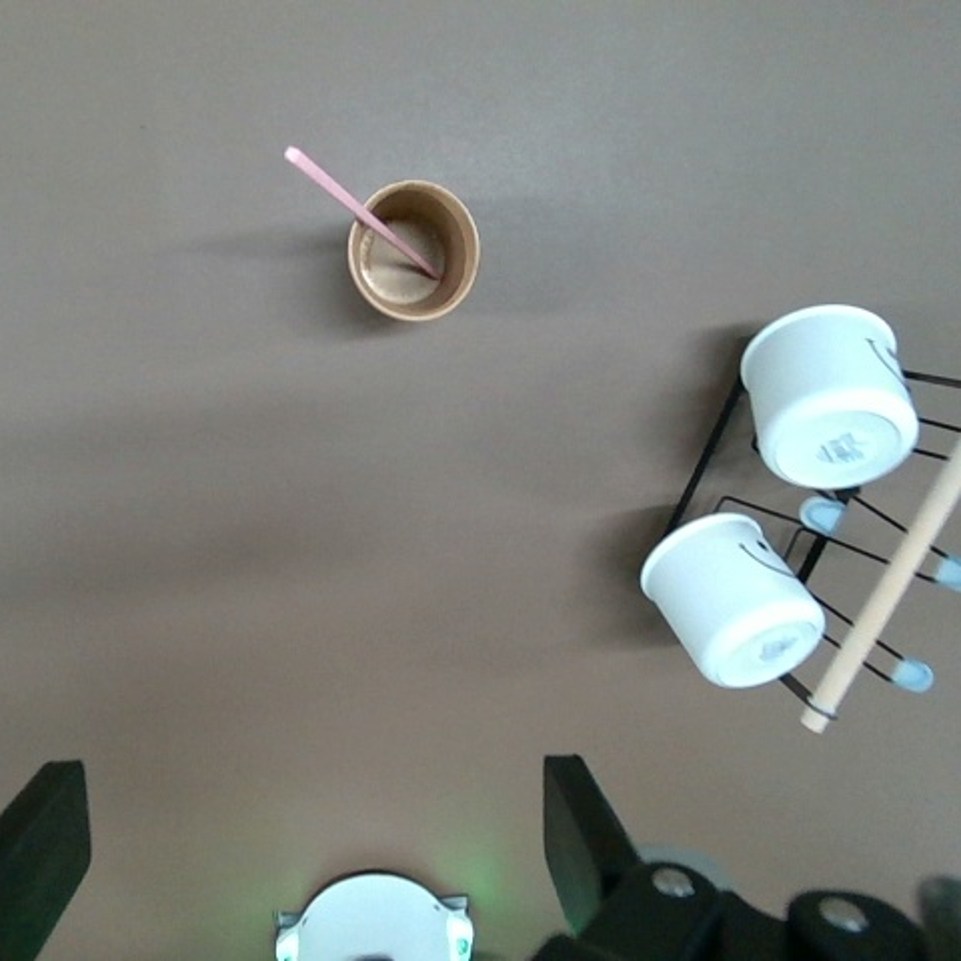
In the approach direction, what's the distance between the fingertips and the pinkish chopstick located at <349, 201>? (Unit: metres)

Roughly 0.293 m ahead of the tips.

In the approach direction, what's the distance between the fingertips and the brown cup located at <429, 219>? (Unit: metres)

Roughly 0.388 m ahead of the tips.

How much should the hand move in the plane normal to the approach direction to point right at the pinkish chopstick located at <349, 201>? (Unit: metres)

It's 0.002 m to the right and 0.185 m up in the gripper's frame.

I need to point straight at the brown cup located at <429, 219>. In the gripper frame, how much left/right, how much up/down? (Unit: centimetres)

The alignment correction needed for the brown cup located at <429, 219> in the tool frame is 5.5 cm to the right and 19.6 cm up.

